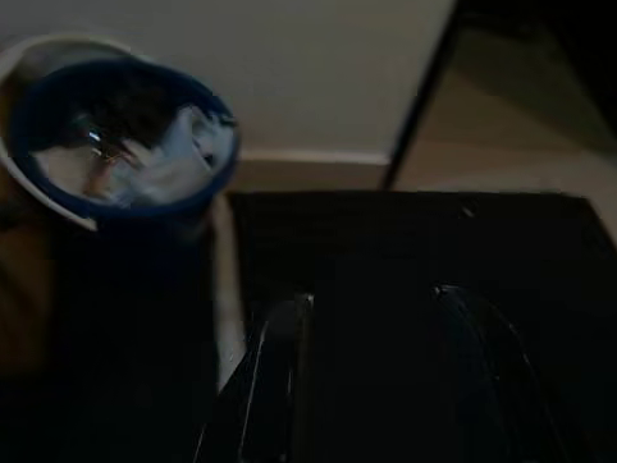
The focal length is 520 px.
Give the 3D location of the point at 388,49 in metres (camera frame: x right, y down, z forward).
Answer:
(0.136, -0.308, 0.868)

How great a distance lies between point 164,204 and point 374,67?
43.9cm

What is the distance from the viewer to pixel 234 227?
100.0 centimetres

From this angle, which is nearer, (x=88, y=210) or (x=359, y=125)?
(x=88, y=210)

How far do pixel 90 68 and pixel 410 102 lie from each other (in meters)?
0.54

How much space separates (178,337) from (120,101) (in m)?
0.38

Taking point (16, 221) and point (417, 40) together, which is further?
point (417, 40)

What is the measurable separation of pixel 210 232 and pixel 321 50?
0.39 meters

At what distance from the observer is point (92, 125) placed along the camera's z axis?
773 mm

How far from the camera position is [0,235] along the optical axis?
0.62m

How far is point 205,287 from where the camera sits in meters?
0.92

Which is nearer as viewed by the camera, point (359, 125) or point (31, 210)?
point (31, 210)

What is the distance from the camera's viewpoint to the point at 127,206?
0.72 m

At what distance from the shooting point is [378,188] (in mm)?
1127

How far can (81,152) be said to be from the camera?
776 millimetres

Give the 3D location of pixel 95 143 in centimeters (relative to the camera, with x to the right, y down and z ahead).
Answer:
(-31.1, -12.8, 77.6)

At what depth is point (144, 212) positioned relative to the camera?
690mm

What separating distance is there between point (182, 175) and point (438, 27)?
48.3 cm

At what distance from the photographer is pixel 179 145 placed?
0.77 metres

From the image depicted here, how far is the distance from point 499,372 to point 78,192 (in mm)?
754

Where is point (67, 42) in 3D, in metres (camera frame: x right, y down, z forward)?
(-0.349, -0.274, 0.770)
